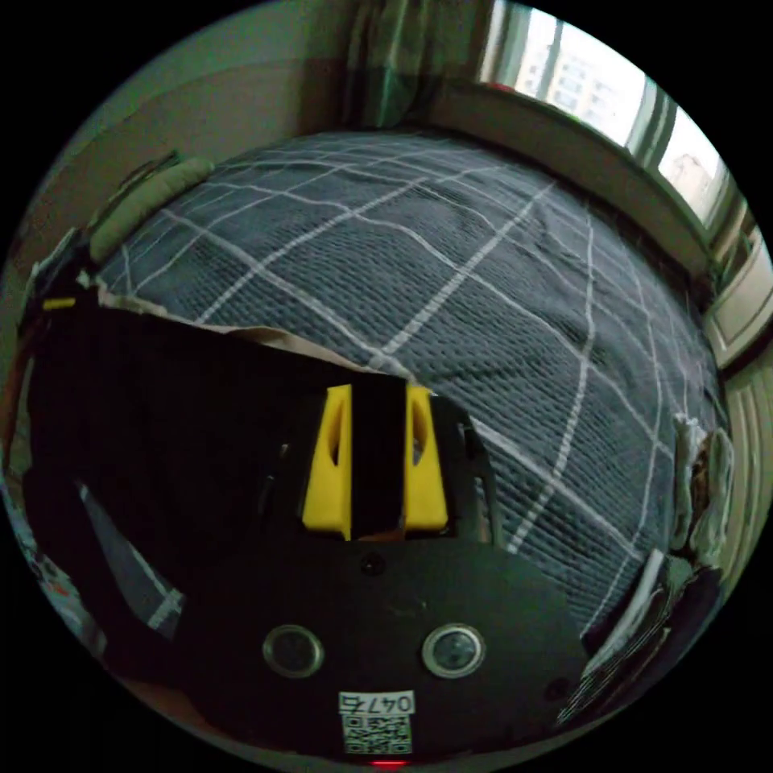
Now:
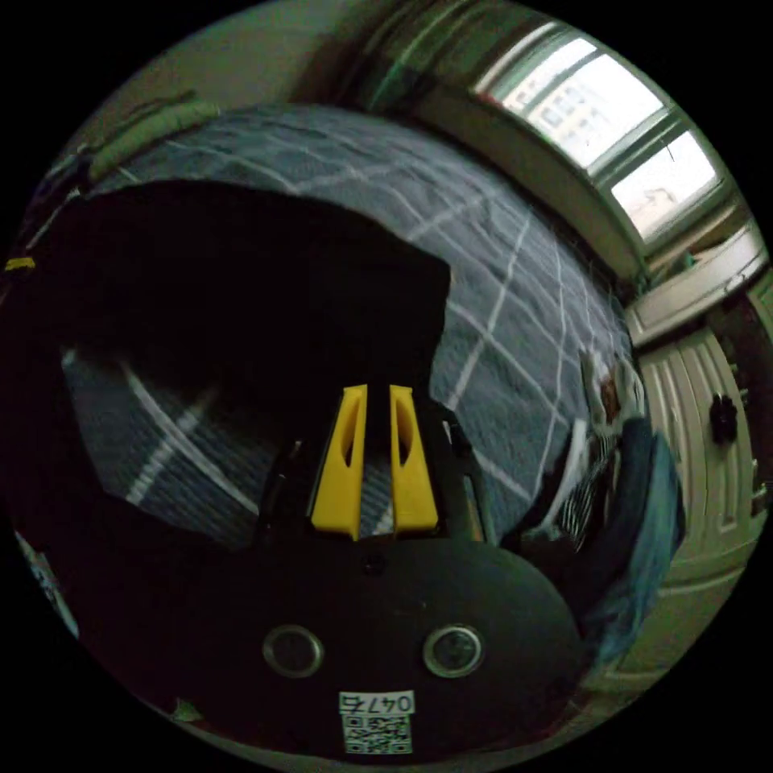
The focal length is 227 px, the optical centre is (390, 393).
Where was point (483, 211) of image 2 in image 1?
[537, 224]
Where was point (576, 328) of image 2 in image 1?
[669, 377]
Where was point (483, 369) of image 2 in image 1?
[537, 543]
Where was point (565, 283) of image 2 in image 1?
[648, 305]
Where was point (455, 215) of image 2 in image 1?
[502, 240]
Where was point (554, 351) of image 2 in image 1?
[647, 443]
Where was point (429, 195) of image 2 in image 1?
[465, 220]
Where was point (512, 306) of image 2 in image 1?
[597, 391]
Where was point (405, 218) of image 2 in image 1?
[422, 272]
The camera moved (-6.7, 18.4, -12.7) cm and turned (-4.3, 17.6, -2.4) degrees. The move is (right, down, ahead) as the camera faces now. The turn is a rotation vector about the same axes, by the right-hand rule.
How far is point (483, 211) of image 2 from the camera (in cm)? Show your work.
In image 1: (537, 224)
Lens distortion: too large to triangulate
Estimated depth ≈ 61.4 cm
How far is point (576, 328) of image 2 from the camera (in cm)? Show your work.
In image 1: (669, 377)
Lens distortion: too large to triangulate
Estimated depth ≈ 60.9 cm
